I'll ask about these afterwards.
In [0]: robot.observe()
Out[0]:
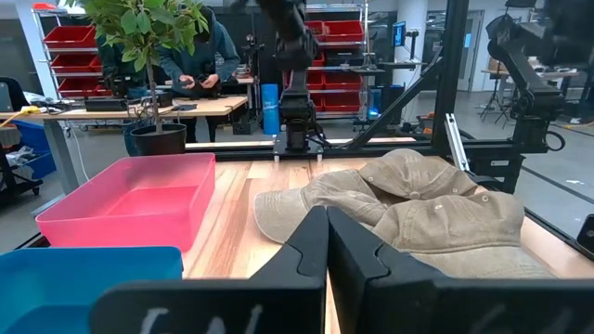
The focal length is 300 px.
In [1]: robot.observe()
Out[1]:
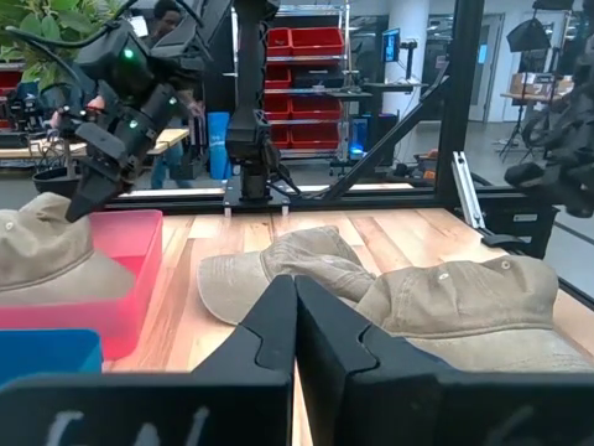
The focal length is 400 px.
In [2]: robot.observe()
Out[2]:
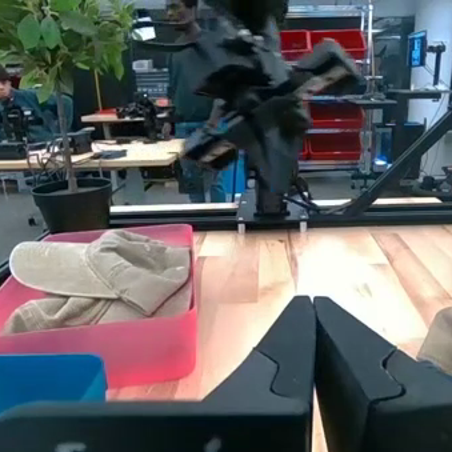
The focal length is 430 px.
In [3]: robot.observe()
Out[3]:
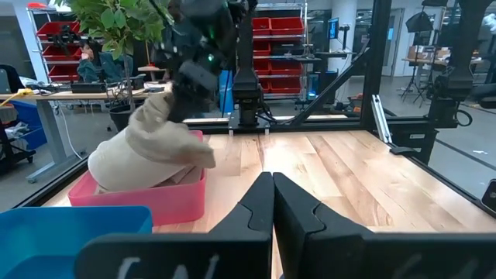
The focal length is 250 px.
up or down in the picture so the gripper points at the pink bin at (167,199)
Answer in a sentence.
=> Going by the hand-eye camera, the hand must shift toward the pink bin at (167,199) down.
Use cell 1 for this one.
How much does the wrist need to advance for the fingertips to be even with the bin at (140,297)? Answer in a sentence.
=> Counting only the direction the gripper points, the bin at (140,297) is ahead of the jaw tips by 24.8 cm.
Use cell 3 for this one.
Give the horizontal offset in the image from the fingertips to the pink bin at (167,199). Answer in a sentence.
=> The off-center distance of the pink bin at (167,199) from the gripper centerline is 13.3 cm to the left.
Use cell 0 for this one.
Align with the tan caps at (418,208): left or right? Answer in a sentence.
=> Aligning the TCP with the tan caps at (418,208) requires a shift to the right.
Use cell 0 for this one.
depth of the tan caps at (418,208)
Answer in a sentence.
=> The tan caps at (418,208) lies at roughly 40.7 cm from the camera.
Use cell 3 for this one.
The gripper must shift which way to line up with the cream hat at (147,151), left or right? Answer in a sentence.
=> Compared with the jaws, the cream hat at (147,151) is off to the left.
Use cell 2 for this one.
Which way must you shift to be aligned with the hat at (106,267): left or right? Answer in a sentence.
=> Measured against the claw, the hat at (106,267) lies left.
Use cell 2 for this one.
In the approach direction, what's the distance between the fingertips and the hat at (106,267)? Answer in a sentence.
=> Moving straight along its axis, the tool tip reaches the level of the hat at (106,267) after 28.1 cm.
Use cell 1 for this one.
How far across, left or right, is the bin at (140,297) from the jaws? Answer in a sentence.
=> The lateral move that lines the hand up with the bin at (140,297) is 12.7 cm to the left.
